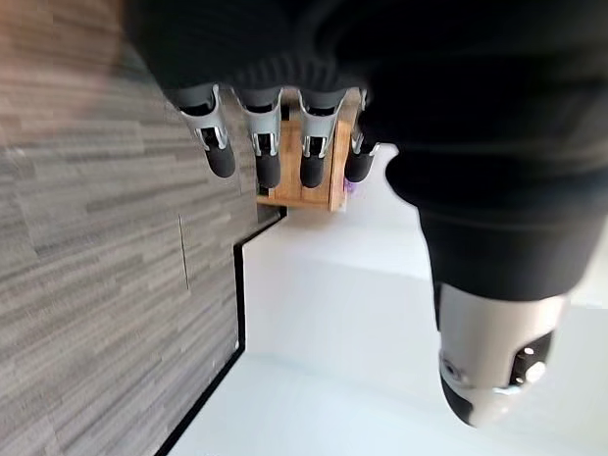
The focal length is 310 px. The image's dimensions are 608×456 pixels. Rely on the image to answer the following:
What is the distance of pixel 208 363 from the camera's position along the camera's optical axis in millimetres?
1289

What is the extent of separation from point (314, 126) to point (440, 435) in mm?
1331

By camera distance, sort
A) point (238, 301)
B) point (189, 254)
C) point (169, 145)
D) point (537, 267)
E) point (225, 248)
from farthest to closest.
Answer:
point (238, 301), point (225, 248), point (189, 254), point (169, 145), point (537, 267)

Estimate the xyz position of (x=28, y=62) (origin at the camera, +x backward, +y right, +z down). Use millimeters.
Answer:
(-594, -508, -306)

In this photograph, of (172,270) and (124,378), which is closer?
(124,378)

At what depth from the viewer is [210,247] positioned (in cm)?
120.5

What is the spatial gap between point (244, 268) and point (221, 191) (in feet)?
1.241

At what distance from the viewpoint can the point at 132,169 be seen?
84.0 cm

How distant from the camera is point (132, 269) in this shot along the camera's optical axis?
0.873 m

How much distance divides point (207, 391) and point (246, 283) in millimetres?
477

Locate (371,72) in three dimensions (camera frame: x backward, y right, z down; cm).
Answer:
(-6.2, 1.3, -3.0)

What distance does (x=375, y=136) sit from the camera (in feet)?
0.237

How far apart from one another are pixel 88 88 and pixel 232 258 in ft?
2.688

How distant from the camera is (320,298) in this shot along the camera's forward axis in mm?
1302

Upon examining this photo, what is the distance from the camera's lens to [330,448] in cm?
102.7

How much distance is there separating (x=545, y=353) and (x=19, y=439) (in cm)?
95.5

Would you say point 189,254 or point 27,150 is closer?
point 27,150

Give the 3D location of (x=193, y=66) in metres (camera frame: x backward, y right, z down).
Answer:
(-0.076, -0.026, -0.038)

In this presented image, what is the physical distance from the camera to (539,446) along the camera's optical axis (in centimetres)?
103.2

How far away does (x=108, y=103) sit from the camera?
753mm

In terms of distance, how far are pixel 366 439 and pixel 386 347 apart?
340 mm

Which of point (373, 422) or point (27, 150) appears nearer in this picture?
point (27, 150)

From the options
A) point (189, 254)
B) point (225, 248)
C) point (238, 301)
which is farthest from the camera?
point (238, 301)
